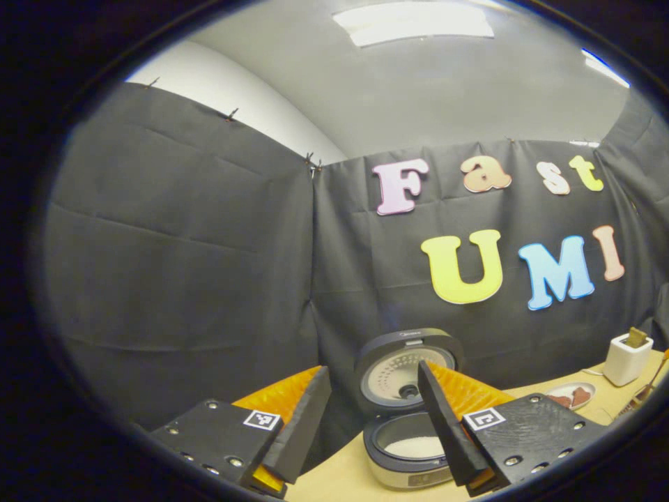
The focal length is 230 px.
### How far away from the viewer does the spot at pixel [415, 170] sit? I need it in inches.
Somewhere near 41.1 inches.

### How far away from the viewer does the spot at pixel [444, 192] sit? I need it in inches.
Somewhere near 36.6 inches.

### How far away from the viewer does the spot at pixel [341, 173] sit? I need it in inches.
Somewhere near 49.4 inches.

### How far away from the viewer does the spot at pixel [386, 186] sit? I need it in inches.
Somewhere near 42.7 inches.

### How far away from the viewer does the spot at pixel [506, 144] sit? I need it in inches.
Somewhere near 33.4 inches.

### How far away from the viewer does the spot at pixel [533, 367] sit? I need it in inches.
Somewhere near 19.6 inches.

